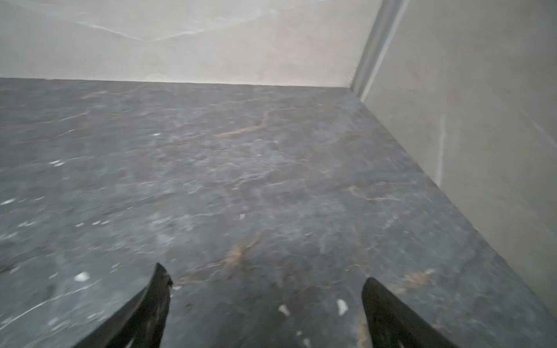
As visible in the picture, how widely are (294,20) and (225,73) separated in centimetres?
16.5

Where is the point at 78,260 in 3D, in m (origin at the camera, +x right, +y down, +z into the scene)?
(-0.158, 0.068, 0.163)

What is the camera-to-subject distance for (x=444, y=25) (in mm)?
300

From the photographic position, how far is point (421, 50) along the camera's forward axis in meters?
0.337

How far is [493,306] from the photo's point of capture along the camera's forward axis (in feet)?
0.553

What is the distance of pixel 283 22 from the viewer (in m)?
0.373

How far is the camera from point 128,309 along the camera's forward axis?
64 mm

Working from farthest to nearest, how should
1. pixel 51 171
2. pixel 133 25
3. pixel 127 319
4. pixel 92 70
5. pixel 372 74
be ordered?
pixel 372 74, pixel 92 70, pixel 133 25, pixel 51 171, pixel 127 319

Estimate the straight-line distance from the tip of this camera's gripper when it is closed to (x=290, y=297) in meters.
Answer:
0.081

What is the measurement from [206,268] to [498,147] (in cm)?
36.8

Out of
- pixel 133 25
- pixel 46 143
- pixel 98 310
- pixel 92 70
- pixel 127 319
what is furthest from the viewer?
pixel 92 70

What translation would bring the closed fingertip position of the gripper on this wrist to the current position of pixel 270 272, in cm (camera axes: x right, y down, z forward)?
(0.4, 3.0, 7.6)

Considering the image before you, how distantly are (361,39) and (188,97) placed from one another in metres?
0.376

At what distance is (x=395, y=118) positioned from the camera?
0.391 metres

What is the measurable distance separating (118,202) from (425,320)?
29.7 centimetres

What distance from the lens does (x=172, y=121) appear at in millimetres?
300

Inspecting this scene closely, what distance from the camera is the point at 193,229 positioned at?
19.0cm

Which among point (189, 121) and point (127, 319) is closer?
point (127, 319)

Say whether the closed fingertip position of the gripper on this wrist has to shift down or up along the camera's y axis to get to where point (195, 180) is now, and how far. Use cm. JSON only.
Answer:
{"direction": "up", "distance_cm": 4.4}

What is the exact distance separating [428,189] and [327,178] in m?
0.134

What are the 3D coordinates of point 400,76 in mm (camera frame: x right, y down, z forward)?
(260, -178, 377)

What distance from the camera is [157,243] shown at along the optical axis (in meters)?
0.178

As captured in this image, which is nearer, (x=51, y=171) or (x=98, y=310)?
(x=98, y=310)

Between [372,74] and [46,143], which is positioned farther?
[372,74]

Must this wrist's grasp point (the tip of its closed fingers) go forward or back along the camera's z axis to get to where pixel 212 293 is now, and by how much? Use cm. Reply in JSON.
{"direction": "forward", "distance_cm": 6.2}

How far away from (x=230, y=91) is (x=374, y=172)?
11.30 inches

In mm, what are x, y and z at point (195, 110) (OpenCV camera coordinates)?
(-119, -101, 326)
